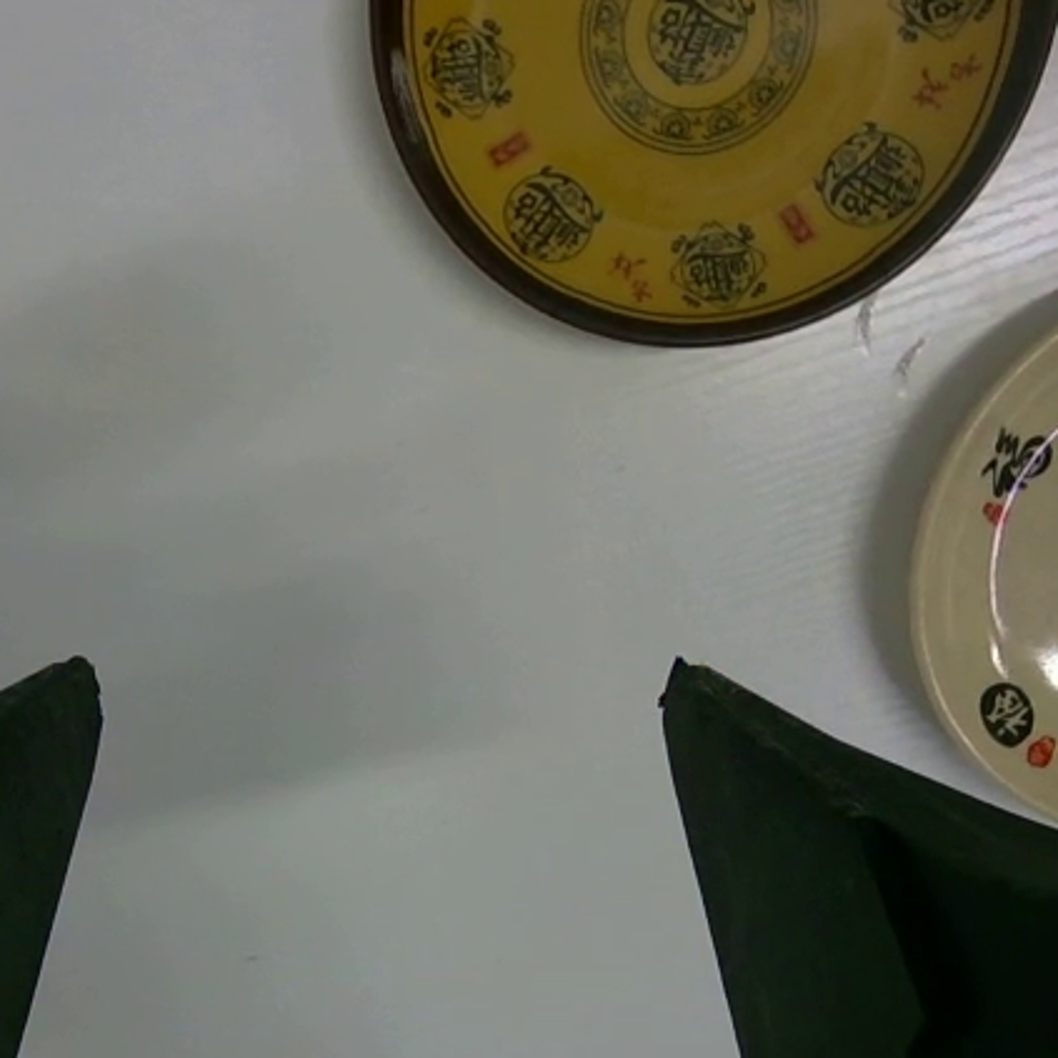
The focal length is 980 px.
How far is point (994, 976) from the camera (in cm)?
6.4
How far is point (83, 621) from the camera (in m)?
0.28
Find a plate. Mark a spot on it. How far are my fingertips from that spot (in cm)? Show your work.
Where the fingertips would meet: at (377, 685), depth ~ 14.9 cm
Plate: at (681, 151), depth ~ 23.6 cm
Forward = object depth - fingertip depth = 23.6 - 14.9 = 8.7 cm
Right of the fingertips ~ 6.9 cm
Down from the fingertips ~ -11.8 cm
Straight-line distance = sqrt(forward**2 + right**2 + down**2) = sqrt(8.7**2 + 6.9**2 + (-11.8)**2) = 16.2 cm
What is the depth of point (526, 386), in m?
0.26
